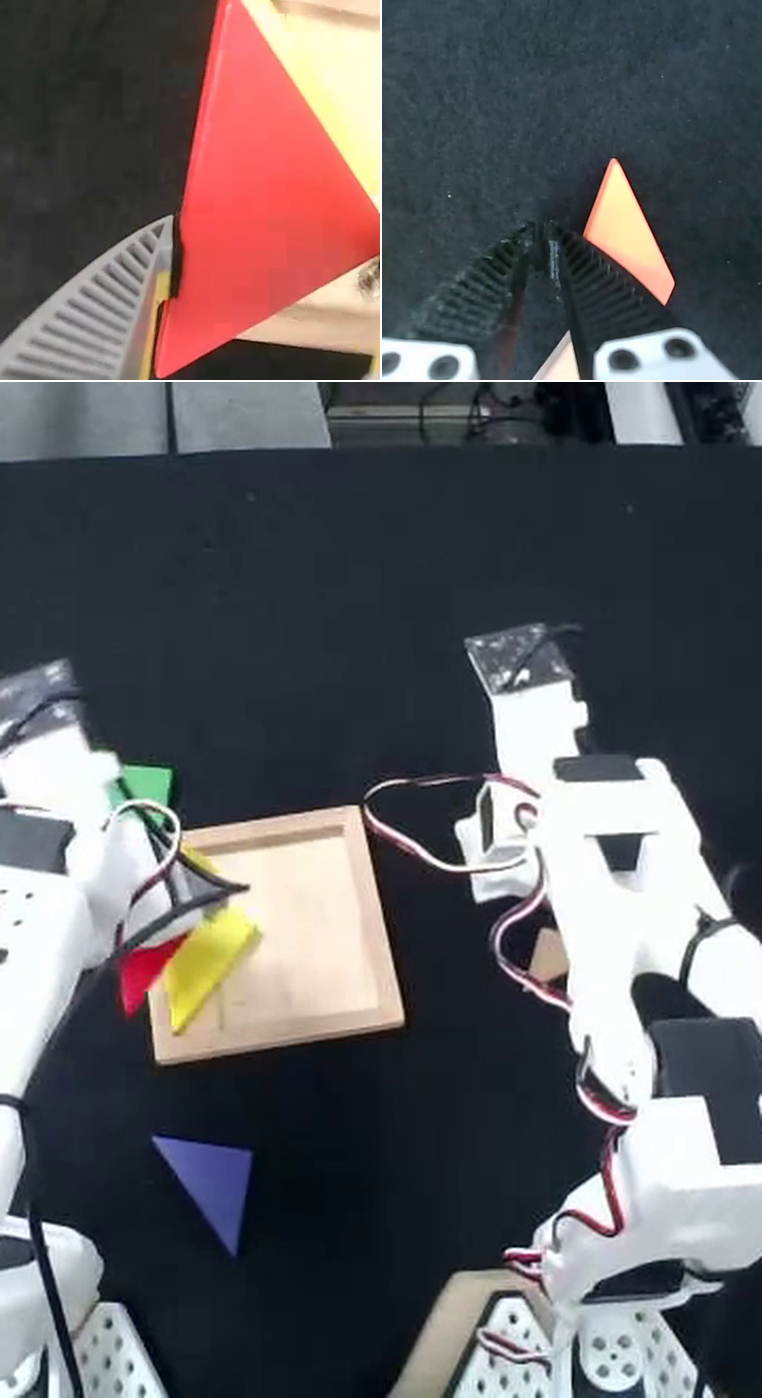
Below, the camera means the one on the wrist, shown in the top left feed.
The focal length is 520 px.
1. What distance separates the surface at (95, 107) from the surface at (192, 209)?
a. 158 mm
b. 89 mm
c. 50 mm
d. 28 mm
c
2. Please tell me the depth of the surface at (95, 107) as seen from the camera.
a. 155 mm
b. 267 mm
a
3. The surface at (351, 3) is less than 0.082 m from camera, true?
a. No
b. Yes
a
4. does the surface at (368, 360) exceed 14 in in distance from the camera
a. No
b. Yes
a
